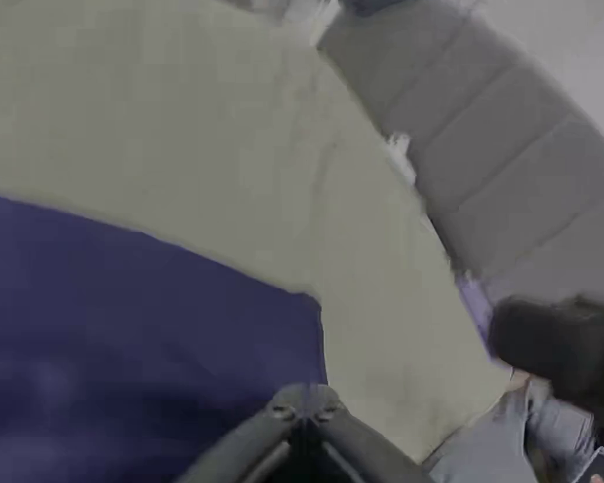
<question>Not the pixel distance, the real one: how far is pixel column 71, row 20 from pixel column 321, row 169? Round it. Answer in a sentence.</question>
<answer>Measured point to point, pixel column 71, row 20 and pixel column 321, row 169 are 0.47 metres apart.</answer>
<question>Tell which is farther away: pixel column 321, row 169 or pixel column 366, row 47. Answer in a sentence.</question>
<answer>Comparing pixel column 366, row 47 and pixel column 321, row 169, the more distant object is pixel column 366, row 47.</answer>
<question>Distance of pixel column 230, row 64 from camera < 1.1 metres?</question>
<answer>yep</answer>
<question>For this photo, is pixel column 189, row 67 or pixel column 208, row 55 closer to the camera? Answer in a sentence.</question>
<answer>In the comparison between pixel column 189, row 67 and pixel column 208, row 55, the closer to the camera is pixel column 189, row 67.</answer>
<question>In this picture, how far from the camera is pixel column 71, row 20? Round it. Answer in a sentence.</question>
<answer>The range from the camera to pixel column 71, row 20 is 0.35 metres.</answer>
